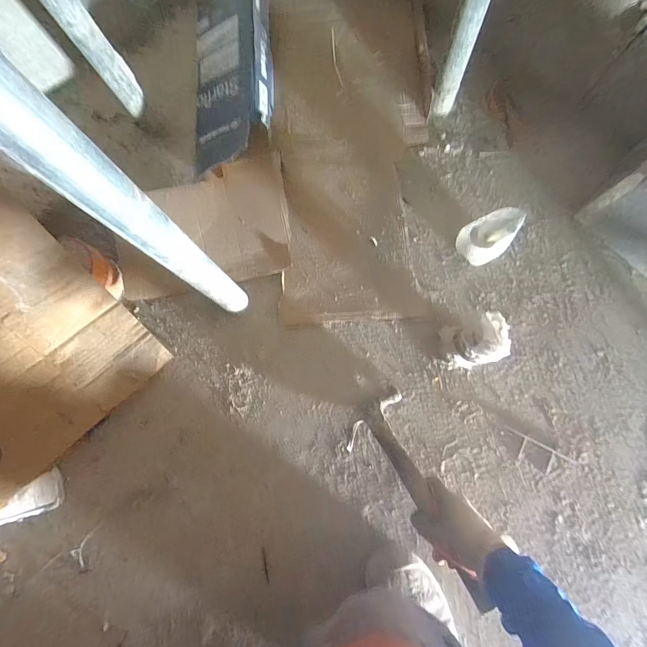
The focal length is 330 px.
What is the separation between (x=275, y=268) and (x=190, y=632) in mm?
638

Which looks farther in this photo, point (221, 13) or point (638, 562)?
point (221, 13)

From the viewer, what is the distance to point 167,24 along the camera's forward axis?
2.512 feet

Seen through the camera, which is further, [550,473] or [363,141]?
[363,141]

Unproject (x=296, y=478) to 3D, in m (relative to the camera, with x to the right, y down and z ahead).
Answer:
(-0.048, 0.275, 0.593)

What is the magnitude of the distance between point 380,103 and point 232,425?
2.387 feet

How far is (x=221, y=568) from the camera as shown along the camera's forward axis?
57.1 centimetres

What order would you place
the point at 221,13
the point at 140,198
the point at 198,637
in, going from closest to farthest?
the point at 140,198, the point at 198,637, the point at 221,13

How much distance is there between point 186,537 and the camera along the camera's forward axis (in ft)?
1.929

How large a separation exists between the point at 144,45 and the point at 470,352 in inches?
37.57

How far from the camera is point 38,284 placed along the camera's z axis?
1.787 feet

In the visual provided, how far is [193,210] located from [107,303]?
235 mm

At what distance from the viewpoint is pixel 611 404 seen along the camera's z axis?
0.601 meters

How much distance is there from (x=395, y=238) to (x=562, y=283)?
334 millimetres

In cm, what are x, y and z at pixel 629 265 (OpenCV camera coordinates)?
(58.6, -11.1, 63.9)

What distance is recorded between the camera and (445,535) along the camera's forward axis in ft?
1.504

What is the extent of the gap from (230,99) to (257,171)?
168 mm

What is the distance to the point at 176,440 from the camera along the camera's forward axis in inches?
24.09

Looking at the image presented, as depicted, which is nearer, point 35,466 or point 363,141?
point 35,466

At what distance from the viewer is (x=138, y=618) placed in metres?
0.562

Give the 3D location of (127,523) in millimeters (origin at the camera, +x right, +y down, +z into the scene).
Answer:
(-349, 355, 594)

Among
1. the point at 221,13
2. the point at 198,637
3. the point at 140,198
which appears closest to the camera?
the point at 140,198

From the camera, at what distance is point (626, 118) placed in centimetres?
61.3
